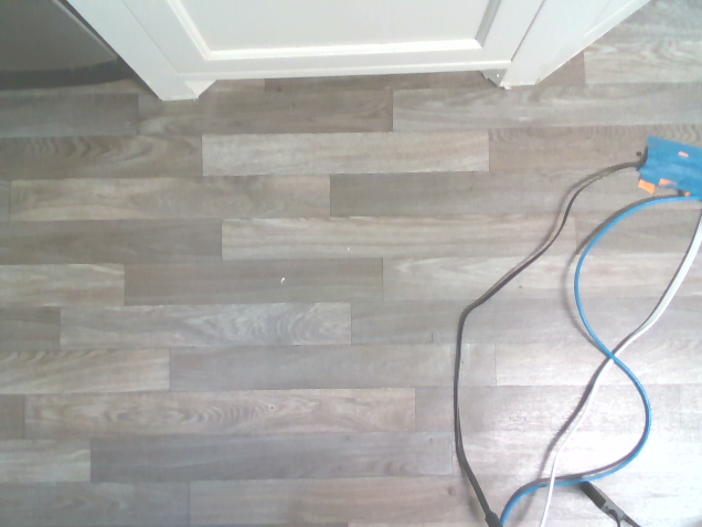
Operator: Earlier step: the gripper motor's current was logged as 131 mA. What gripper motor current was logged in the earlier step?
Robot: The gripper motor current was logged as 131 mA.
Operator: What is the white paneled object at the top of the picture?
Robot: A white cabinet
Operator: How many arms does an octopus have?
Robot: An octopus has eight arms.
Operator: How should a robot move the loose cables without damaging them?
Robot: Lift them gently and avoid pulling hard or bending them sharply.
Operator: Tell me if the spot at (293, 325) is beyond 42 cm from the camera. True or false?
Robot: True
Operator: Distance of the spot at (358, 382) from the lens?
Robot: 101.1 cm
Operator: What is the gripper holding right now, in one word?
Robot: Nothing
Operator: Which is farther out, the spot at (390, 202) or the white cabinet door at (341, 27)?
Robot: The spot at (390, 202)
